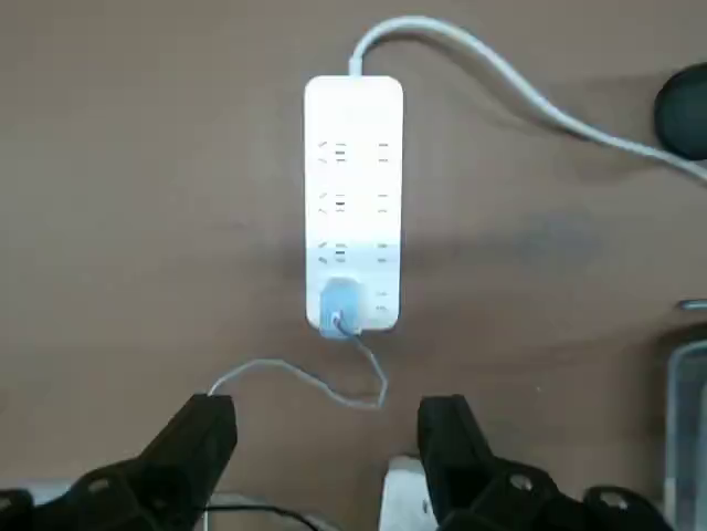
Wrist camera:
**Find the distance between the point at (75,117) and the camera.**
It's 36.7 cm away.

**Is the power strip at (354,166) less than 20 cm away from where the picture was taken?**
no

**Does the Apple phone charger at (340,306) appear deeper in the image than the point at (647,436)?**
no

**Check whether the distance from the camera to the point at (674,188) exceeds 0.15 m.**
yes

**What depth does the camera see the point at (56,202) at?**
37.9 cm or so.

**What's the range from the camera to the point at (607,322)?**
That's 40.0 cm.

